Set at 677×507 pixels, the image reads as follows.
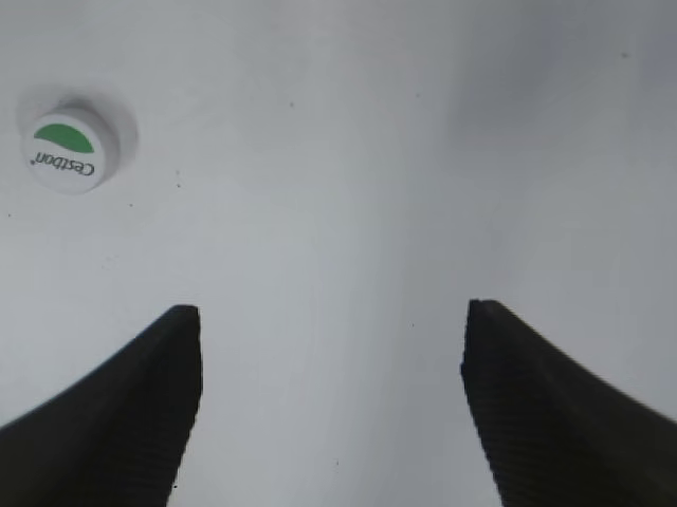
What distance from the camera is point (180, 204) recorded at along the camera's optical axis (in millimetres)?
211

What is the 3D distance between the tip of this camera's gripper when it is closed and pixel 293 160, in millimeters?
100

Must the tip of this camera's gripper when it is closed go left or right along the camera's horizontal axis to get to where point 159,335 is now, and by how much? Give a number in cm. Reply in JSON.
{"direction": "left", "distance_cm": 3.4}

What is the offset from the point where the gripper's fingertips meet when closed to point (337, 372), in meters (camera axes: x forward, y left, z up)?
(0.120, 0.000, -0.039)

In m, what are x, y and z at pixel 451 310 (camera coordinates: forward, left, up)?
(0.227, -0.048, -0.033)

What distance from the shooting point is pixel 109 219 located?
0.21 m

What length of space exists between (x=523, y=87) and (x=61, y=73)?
16.9 centimetres

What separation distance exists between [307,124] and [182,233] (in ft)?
0.23

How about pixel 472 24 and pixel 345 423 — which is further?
pixel 345 423

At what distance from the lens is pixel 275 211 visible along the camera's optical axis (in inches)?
8.32

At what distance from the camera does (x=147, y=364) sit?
0.09 m

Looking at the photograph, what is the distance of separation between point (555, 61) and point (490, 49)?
0.02 m

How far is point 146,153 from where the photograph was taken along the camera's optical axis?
20.3 cm

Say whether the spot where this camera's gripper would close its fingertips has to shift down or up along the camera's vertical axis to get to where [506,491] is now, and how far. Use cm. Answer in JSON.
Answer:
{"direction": "down", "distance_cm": 2.4}

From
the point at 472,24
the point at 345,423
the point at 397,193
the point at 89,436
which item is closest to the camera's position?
the point at 89,436

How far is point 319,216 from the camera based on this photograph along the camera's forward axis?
212 mm

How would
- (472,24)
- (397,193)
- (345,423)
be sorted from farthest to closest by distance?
(345,423), (397,193), (472,24)

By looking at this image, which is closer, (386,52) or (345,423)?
(386,52)

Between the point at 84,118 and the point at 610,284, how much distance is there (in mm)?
219

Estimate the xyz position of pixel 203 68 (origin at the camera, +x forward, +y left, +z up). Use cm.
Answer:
(19.1, 5.0, 6.1)

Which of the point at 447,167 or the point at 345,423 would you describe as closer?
the point at 447,167

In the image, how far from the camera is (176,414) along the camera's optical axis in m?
0.10

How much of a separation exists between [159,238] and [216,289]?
3.2 cm

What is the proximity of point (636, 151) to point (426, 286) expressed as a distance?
96 millimetres

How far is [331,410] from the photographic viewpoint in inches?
9.80

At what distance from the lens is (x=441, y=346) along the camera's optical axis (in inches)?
9.23

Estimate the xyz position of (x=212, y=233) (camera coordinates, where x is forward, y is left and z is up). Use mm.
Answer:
(215, 53, 0)
